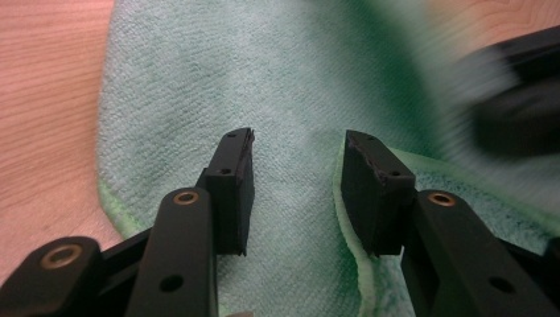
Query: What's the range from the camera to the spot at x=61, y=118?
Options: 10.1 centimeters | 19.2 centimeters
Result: 10.1 centimeters
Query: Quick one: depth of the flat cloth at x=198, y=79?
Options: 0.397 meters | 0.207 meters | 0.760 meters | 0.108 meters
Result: 0.108 meters
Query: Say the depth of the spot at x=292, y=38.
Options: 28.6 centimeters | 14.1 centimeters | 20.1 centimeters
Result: 14.1 centimeters
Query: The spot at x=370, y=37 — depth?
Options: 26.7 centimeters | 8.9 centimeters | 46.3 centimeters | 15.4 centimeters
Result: 15.4 centimeters
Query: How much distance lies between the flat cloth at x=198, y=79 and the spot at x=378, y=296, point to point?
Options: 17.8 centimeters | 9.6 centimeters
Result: 9.6 centimeters
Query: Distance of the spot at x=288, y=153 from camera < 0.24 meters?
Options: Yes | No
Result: Yes
